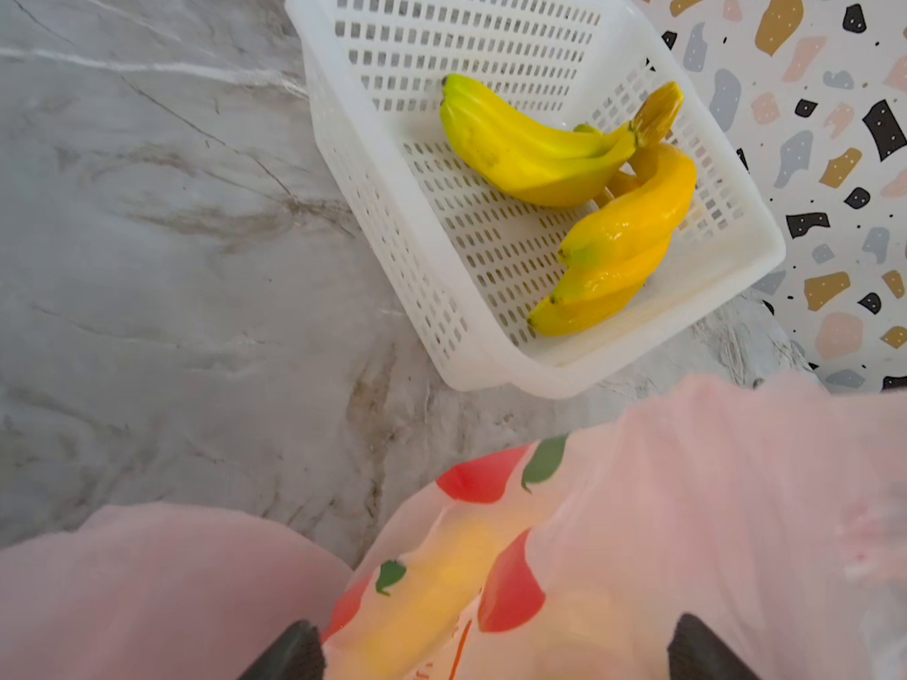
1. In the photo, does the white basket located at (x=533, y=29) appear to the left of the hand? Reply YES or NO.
NO
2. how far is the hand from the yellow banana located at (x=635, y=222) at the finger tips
10.1 inches
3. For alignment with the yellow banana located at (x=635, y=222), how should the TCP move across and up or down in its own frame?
right by 3.5 inches, then up by 1.8 inches
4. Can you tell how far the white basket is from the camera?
13.9 inches
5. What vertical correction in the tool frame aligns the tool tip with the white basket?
up by 6.4 inches
